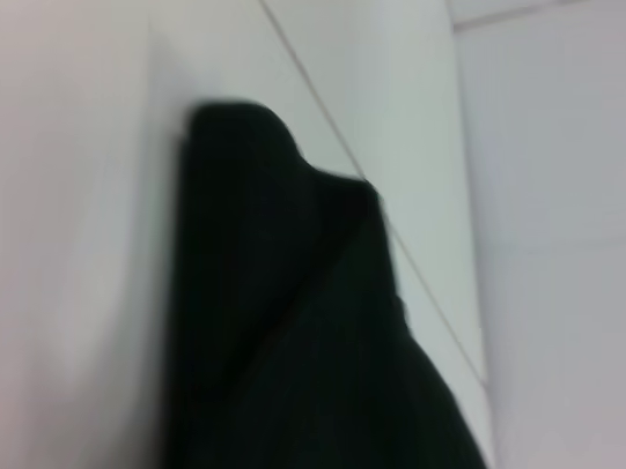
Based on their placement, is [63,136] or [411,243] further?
[411,243]

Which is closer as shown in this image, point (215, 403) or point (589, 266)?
point (215, 403)

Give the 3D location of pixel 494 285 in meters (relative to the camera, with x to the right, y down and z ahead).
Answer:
(0.236, 0.067, 0.931)

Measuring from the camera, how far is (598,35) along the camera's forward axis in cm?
102.6

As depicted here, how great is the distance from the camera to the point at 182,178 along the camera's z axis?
246 mm

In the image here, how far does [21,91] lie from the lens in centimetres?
17.6

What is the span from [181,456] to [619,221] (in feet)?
2.683

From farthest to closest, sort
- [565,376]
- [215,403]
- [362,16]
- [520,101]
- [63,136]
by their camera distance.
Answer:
[520,101] → [565,376] → [362,16] → [215,403] → [63,136]

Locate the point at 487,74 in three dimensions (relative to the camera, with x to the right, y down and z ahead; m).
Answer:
(0.258, -0.238, 1.062)

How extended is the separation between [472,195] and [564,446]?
35.1cm

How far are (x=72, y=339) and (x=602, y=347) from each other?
794 millimetres

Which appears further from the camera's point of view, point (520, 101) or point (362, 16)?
point (520, 101)

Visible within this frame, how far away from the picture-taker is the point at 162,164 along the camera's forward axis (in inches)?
9.25

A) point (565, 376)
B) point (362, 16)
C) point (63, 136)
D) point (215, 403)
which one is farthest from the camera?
point (565, 376)

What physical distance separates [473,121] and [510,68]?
0.320ft

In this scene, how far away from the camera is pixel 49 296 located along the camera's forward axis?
173 millimetres

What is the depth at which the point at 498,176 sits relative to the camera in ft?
3.255

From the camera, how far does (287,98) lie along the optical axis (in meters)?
0.365

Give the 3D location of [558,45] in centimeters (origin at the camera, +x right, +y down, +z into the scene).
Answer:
(35.3, -27.3, 104.1)

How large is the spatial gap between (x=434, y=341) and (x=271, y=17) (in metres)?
0.361

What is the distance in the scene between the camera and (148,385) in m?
0.207

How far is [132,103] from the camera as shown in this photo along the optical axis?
0.733 feet

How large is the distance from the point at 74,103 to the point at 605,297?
80.9 centimetres
